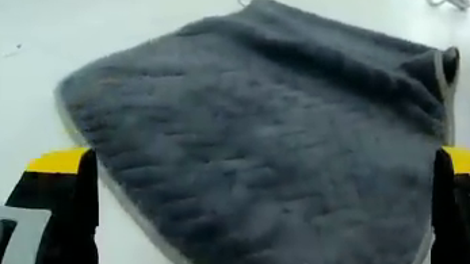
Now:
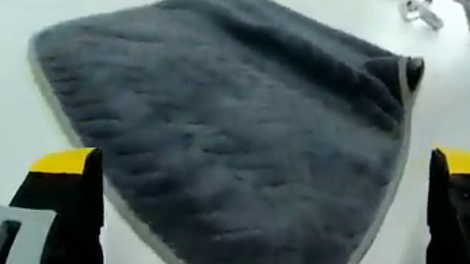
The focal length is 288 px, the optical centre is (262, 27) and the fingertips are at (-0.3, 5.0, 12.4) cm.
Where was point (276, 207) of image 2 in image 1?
[322, 239]
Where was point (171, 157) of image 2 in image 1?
[214, 200]
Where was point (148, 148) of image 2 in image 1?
[190, 192]
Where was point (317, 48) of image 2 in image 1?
[350, 58]
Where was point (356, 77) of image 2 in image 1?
[394, 83]
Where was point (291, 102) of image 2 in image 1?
[330, 118]
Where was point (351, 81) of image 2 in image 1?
[389, 88]
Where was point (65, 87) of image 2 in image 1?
[96, 135]
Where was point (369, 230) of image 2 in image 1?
[420, 245]
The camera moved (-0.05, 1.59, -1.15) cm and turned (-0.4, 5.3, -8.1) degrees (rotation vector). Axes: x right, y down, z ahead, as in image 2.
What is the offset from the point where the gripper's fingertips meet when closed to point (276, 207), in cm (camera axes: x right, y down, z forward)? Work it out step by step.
In image 1: (322, 239)
Lens distortion: too large to triangulate
Depth by eye ≈ 13.9 cm
Right of the camera ≈ 0.8 cm
Down from the camera ≈ 10.1 cm
Offset = (right, down, depth) − fingertips = (0.8, 10.1, 13.9) − (-0.3, 5.0, 12.4) = (1.1, 5.1, 1.5) cm
Is that point where the fingertips would close? no
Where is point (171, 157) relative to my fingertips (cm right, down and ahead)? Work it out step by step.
In image 1: (214, 200)
Lens distortion: too large to triangulate
Depth by eye ≈ 15.6 cm
Right of the camera ≈ -5.5 cm
Down from the camera ≈ 7.9 cm
Offset = (right, down, depth) − fingertips = (-5.5, 7.9, 15.6) − (-0.3, 5.0, 12.4) = (-5.2, 2.9, 3.2) cm
Is that point where the fingertips would close? no
